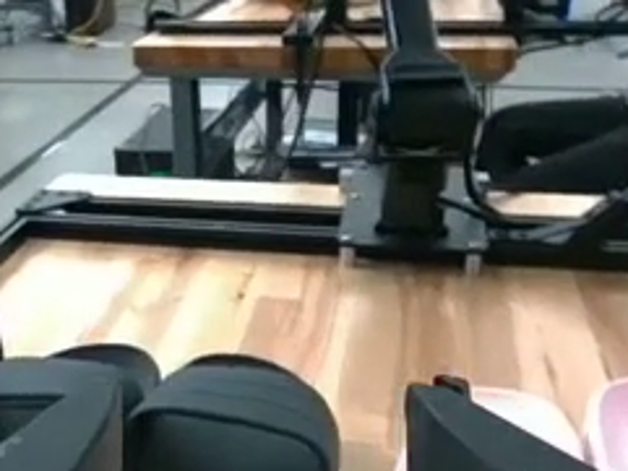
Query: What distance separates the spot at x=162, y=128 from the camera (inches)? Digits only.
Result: 96.4
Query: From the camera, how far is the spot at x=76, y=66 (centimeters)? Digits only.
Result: 541.2
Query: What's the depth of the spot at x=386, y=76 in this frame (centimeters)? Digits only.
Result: 70.9
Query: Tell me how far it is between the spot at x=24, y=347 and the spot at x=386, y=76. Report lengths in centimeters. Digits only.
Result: 36.2
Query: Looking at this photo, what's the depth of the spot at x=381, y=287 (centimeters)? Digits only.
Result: 72.3
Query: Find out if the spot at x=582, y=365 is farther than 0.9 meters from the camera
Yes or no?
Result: No.
